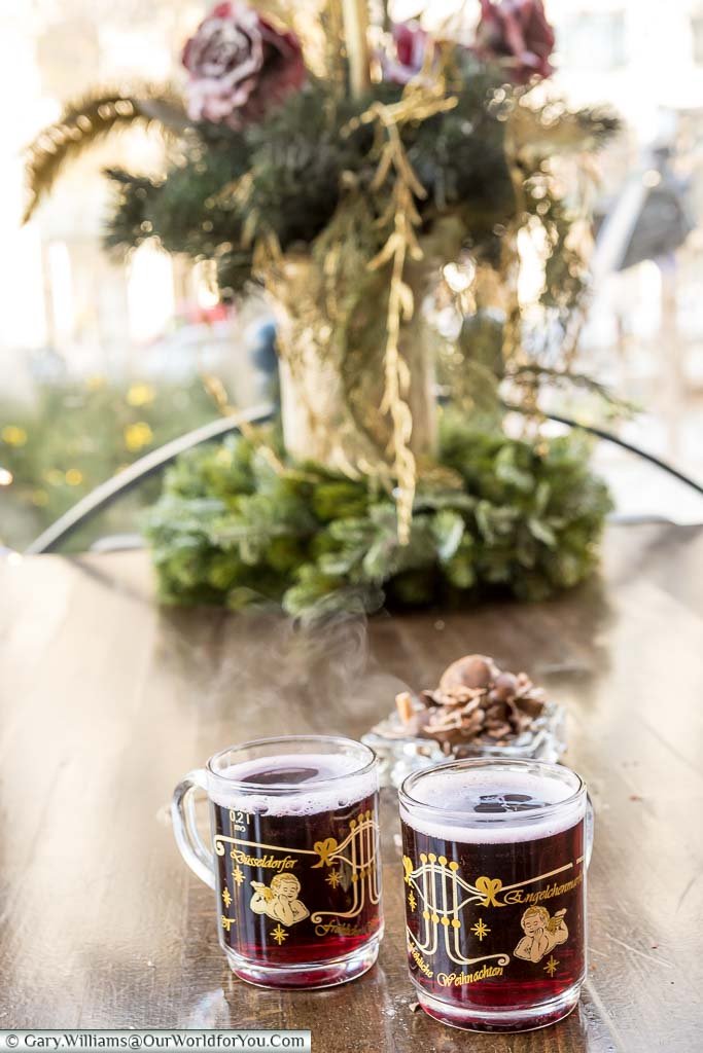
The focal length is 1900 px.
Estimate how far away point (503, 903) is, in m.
0.69
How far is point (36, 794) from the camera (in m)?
1.00
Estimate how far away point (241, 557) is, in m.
1.54
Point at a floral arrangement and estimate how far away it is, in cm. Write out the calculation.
Position in the image: (358, 537)
Edge pixels: (149, 537), (608, 509)
Apparent size = sqrt((608 - 149)**2 + (537 - 509)**2) = 460 px
Real size ~ 37.2 cm
Distance = focal length * real size / apparent size = 1900 * 37.2 / 460 = 153.7 cm
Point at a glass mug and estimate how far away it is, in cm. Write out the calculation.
Position in the image: (496, 892)
Edge pixels: (492, 759), (498, 1028)
Apparent size = sqrt((498 - 492)**2 + (1028 - 759)**2) = 269 px
Real size ~ 9.9 cm
Distance = focal length * real size / apparent size = 1900 * 9.9 / 269 = 69.9 cm
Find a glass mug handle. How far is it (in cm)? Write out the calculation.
Position in the image: (190, 827)
Edge pixels: (184, 776), (211, 887)
Apparent size = sqrt((211 - 184)**2 + (887 - 776)**2) = 114 px
Real size ~ 4.7 cm
Distance = focal length * real size / apparent size = 1900 * 4.7 / 114 = 78.3 cm
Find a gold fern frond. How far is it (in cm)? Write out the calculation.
Position in the image: (94, 130)
Edge pixels: (27, 170), (170, 92)
Apparent size = sqrt((170 - 27)**2 + (170 - 92)**2) = 163 px
Real size ~ 13.8 cm
Distance = focal length * real size / apparent size = 1900 * 13.8 / 163 = 160.9 cm
